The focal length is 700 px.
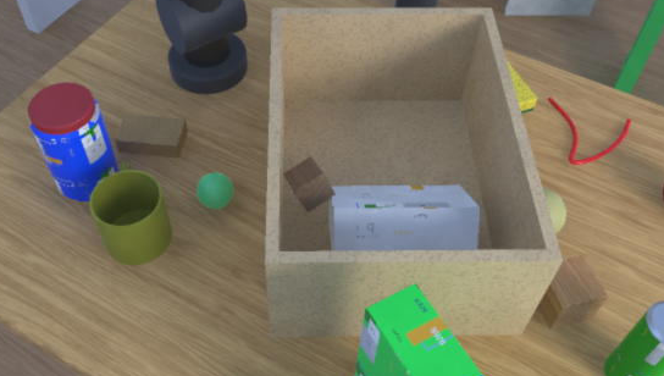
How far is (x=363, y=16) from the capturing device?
941mm

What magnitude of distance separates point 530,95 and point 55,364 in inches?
52.96

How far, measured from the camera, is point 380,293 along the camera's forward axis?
2.486 ft

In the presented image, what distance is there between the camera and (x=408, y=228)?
0.82 m

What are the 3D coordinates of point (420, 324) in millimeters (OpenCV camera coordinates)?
(77, 119, 618)

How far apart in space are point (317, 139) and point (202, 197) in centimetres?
20.3

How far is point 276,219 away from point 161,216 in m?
0.20

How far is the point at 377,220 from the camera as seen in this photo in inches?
32.24

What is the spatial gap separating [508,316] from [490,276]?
0.331 ft

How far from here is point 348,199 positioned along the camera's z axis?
848mm

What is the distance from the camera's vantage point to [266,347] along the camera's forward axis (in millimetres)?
827

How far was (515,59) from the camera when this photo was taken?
1.15 m

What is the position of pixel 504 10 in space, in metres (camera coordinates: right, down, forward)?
(0.655, -0.674, 2.657)

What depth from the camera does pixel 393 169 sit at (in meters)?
0.99

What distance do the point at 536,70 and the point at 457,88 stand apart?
162 mm

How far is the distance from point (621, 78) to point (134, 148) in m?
1.75

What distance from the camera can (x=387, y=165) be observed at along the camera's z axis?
1.00m

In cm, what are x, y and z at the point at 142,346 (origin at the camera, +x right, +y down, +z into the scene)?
(-22.4, 18.6, 82.2)
